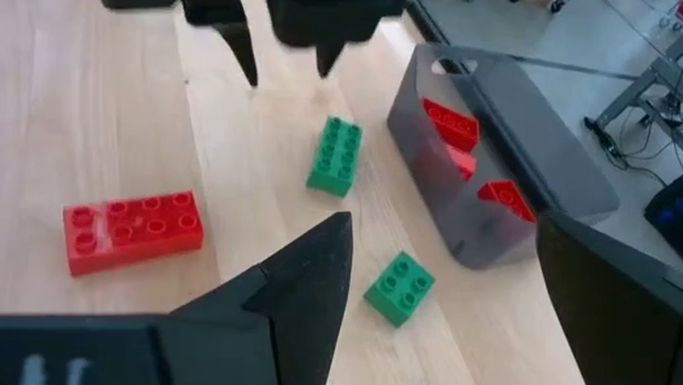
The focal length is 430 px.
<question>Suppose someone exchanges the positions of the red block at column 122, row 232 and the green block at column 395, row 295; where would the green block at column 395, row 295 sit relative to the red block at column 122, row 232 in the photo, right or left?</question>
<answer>left</answer>
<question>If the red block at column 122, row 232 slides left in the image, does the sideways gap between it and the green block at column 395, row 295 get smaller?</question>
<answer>no</answer>
